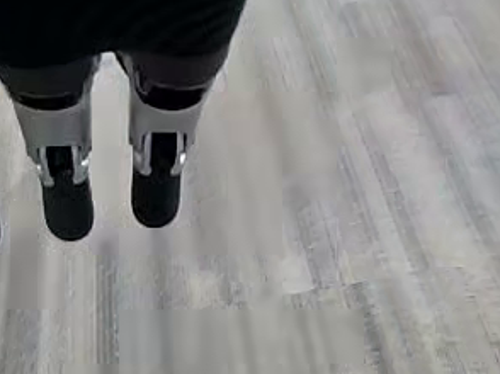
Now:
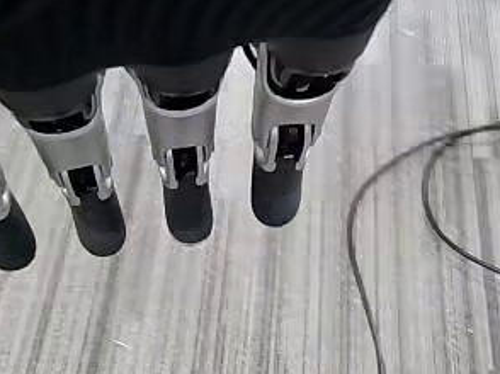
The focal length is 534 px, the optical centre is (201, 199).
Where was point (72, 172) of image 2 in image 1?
on the gripper
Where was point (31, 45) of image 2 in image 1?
on the gripper
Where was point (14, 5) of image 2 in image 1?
on the gripper
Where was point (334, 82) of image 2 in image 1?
on the gripper
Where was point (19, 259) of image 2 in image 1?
on the gripper
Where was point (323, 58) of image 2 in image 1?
on the gripper
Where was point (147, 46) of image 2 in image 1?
on the gripper
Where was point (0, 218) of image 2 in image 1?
on the gripper
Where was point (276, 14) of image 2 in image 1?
on the gripper
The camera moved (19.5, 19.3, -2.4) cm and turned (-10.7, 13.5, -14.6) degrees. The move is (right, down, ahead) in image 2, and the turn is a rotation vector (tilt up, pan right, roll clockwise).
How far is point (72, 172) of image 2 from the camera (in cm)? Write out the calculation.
In image 1: it moves with the camera, so can't triangulate
Depth by eye: about 13.8 cm
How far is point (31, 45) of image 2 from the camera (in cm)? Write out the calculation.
In image 1: it moves with the camera, so can't triangulate
Depth by eye: about 6.5 cm
